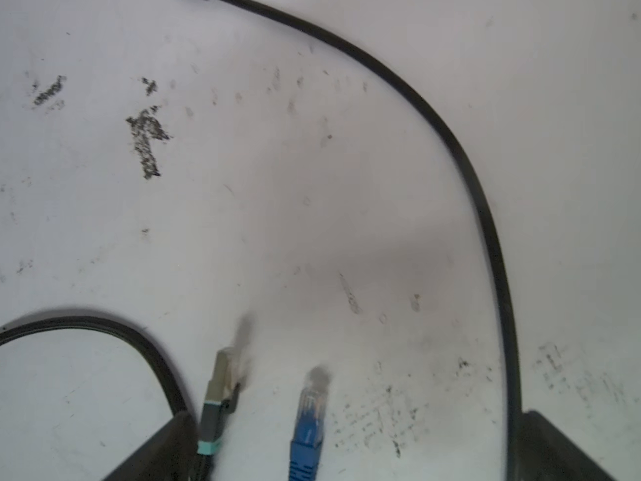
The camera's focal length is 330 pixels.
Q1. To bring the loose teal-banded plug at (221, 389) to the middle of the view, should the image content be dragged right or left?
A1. Right.

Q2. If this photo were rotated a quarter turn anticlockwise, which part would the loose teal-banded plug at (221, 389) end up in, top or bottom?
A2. Bottom.

